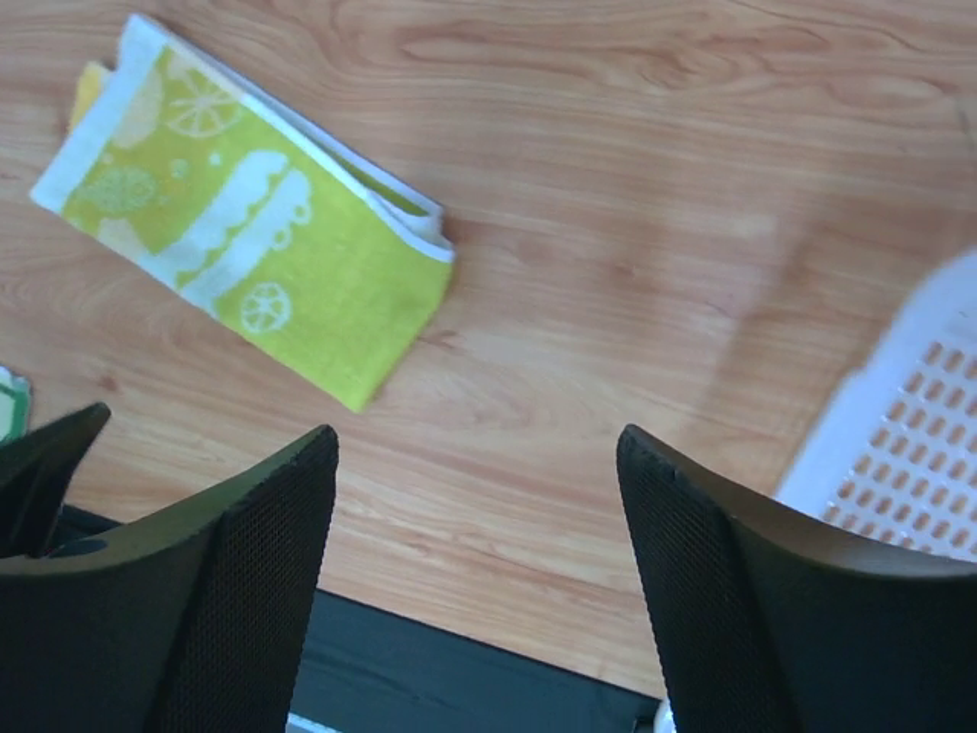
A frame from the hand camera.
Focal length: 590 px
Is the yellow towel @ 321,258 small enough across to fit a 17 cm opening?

yes

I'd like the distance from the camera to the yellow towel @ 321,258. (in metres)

around 0.344 m

